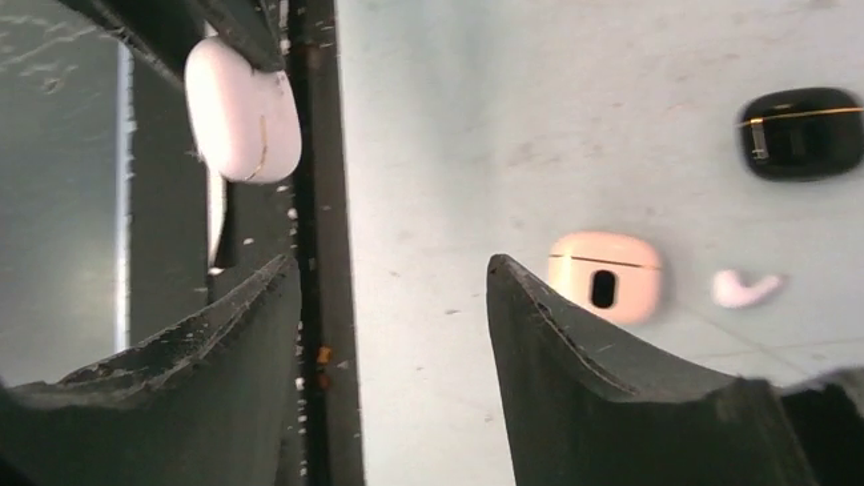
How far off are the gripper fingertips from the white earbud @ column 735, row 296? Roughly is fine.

21cm

